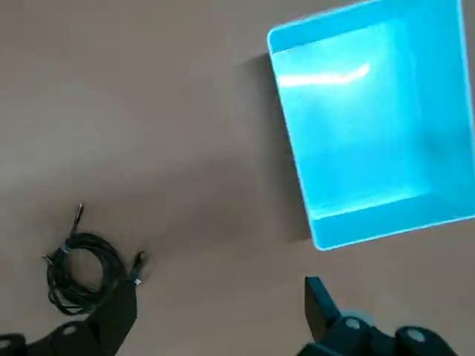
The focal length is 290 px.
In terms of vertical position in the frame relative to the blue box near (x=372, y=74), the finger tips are further down.
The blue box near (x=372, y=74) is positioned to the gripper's right.
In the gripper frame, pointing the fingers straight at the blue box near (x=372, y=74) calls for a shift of 22.6 cm right and 18.9 cm up.
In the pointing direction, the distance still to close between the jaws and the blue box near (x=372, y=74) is 33.6 cm.
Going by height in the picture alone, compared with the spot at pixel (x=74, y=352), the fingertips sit higher.
